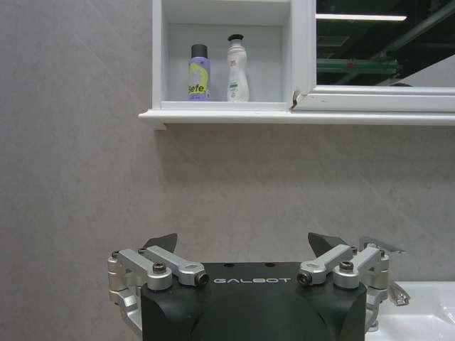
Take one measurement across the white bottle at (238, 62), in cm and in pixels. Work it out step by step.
Physical size ≈ 14.3 cm
Endpoints: (238, 34), (238, 101)
Size in pixels = 101 - 34 = 67 px
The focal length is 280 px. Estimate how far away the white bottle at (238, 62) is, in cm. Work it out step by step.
Depth = focal length × physical size / size in pixels = 280 × 14.3 / 67 = 59.8 cm
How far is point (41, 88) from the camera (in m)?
0.641
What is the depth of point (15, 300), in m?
0.643
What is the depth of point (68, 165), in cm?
64.4
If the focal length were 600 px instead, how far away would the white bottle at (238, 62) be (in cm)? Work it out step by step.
Depth = focal length × physical size / size in pixels = 600 × 14.3 / 67 = 128.1 cm
